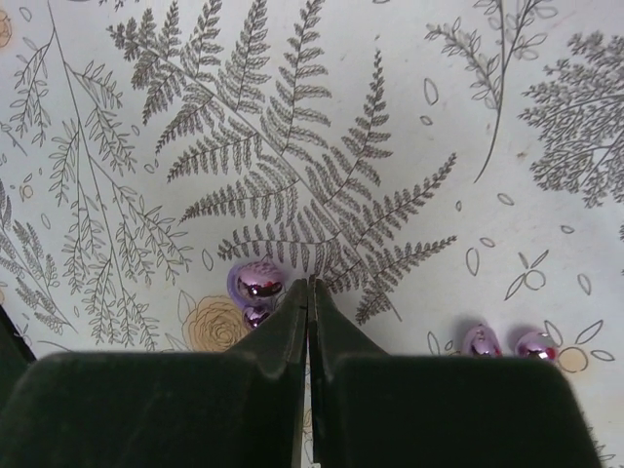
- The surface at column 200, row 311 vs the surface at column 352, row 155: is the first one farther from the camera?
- yes
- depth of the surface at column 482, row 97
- 0.123 m
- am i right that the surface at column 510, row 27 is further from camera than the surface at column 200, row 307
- no
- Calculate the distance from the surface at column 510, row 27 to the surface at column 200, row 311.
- 0.158 m
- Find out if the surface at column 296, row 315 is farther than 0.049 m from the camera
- yes
